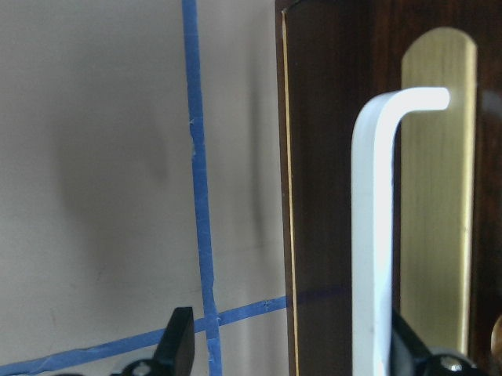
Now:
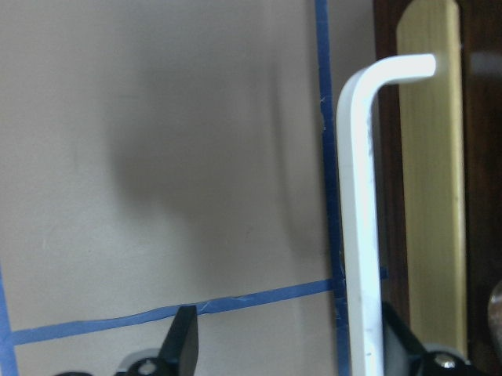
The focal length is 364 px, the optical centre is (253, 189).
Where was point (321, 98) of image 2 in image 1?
[191, 119]
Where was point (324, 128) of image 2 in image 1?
[194, 152]
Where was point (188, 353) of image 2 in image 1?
on the gripper
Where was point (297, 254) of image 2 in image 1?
[163, 294]
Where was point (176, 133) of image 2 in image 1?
[1, 157]
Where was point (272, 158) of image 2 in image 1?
[131, 187]
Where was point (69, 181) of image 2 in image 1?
out of view
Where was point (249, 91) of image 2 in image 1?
[101, 108]
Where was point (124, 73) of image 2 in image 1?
out of view
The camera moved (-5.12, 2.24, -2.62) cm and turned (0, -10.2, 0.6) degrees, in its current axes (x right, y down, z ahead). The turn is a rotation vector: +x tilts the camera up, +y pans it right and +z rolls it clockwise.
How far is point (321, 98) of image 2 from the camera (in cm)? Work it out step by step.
In image 1: (191, 119)
Lens distortion: small
Without the rotation = (191, 119) rotated by (0, 10.2, -0.6) degrees = (256, 120)
Shift in x = 256 - 321 = -65 px
Pixels from centre = 256 - 253 = 3 px
Depth = (focal length * move right - pixels from centre * move ahead) / shift = (364 * (-5.12) - 3 * (-2.62)) / (-65) = (-1863.68 - (-7.86)) / (-65) = -1855.82 / (-65) = 28.6 cm
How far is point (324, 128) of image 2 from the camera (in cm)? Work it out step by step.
In image 1: (194, 152)
Lens distortion: small
Without the rotation = (194, 152) rotated by (0, 10.2, -0.6) degrees = (259, 153)
Shift in x = 259 - 324 = -65 px
Pixels from centre = 259 - 253 = 6 px
Depth = (focal length * move right - pixels from centre * move ahead) / shift = (364 * (-5.12) - 6 * (-2.62)) / (-65) = (-1863.68 - (-15.72)) / (-65) = -1847.96 / (-65) = 28.4 cm
